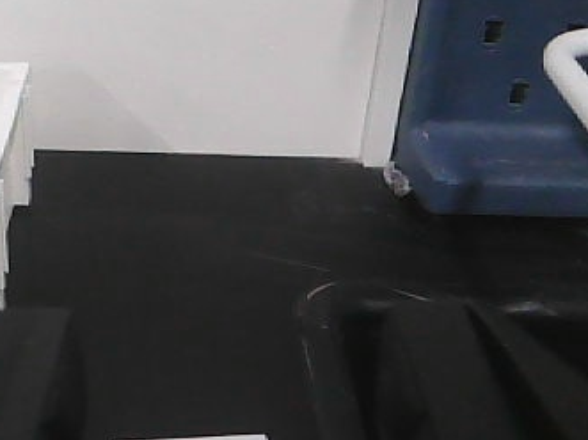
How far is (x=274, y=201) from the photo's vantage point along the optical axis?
2.437 ft

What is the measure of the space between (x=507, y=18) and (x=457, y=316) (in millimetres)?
660

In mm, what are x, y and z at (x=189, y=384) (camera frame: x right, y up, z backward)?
(-66, -103, -563)

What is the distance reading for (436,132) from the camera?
762mm

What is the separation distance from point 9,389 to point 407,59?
2.269 feet

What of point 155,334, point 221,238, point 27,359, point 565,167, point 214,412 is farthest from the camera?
point 565,167

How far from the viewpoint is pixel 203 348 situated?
1.934ft

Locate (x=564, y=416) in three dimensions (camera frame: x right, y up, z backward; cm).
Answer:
(2.5, -1.8, -8.8)

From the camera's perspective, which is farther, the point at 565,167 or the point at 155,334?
the point at 565,167

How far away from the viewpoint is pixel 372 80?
775 millimetres

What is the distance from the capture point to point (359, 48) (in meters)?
0.757

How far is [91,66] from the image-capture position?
28.91 inches

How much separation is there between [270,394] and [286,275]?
119 mm

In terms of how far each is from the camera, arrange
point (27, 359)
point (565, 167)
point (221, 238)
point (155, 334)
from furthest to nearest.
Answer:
1. point (565, 167)
2. point (221, 238)
3. point (155, 334)
4. point (27, 359)

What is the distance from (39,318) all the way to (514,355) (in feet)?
0.180

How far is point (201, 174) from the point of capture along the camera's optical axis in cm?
76.8

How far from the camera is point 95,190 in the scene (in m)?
0.730

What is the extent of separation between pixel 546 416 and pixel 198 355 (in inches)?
20.00

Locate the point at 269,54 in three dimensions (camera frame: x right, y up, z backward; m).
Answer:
(-0.021, 0.143, -0.749)

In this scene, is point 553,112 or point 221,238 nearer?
point 221,238

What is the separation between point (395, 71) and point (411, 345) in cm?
67.7

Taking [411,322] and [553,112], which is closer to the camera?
[411,322]

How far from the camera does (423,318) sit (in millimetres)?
110
